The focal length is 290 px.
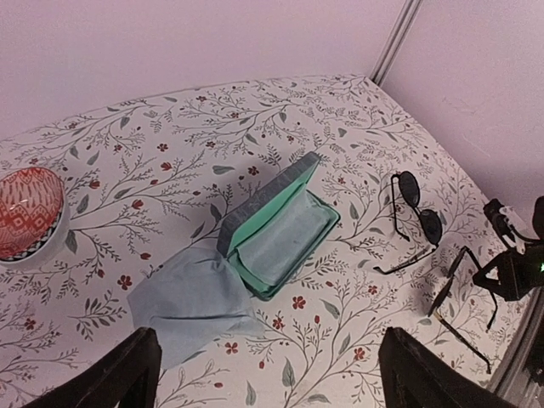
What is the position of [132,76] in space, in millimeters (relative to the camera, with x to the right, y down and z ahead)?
(-237, -213, 432)

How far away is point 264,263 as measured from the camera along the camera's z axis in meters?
0.334

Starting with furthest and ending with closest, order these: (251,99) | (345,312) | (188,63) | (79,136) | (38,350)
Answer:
(251,99) > (188,63) > (79,136) > (345,312) > (38,350)

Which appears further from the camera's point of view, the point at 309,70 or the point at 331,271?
the point at 309,70

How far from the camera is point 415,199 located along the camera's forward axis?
43.2cm

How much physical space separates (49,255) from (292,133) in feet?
1.350

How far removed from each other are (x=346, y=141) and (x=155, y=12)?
0.403 metres

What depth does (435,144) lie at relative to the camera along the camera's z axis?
0.612 metres

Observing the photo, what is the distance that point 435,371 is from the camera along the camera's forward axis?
6.0 cm

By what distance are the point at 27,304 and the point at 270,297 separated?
0.284 metres

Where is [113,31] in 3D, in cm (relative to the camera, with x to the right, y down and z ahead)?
(-24.0, -25.8, 35.0)

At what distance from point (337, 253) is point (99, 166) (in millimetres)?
355

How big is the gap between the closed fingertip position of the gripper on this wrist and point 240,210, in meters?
0.187

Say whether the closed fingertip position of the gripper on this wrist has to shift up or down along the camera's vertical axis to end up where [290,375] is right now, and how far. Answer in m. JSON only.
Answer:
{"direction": "down", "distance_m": 0.131}

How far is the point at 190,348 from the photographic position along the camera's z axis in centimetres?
26.0

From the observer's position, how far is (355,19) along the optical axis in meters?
0.573

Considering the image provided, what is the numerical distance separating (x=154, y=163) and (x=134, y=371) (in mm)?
356

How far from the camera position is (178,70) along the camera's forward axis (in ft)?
1.555

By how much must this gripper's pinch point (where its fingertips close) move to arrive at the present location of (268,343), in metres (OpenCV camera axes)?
(-0.002, 0.101, 0.188)

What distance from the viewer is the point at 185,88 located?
51.4 cm

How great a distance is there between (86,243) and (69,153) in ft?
0.540

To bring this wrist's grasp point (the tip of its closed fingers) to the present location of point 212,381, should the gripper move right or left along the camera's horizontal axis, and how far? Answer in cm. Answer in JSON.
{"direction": "left", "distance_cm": 5.7}

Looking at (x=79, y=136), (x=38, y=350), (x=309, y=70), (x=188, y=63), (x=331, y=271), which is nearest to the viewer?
(x=38, y=350)

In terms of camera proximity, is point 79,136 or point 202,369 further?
point 79,136

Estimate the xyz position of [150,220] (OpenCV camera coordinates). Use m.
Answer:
(-0.146, 0.025, 0.337)

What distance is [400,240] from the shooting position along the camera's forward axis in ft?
1.340

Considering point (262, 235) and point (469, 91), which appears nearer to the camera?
point (262, 235)
